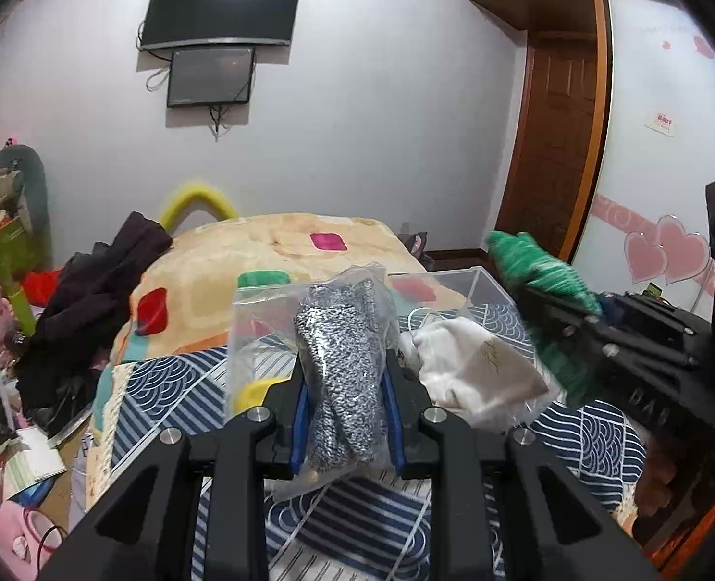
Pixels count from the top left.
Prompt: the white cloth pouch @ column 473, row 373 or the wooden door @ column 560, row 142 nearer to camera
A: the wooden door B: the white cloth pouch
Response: B

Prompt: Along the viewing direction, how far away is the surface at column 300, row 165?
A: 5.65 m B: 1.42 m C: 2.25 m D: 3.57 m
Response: B

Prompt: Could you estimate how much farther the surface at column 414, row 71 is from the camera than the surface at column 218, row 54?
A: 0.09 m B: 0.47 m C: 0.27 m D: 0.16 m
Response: B

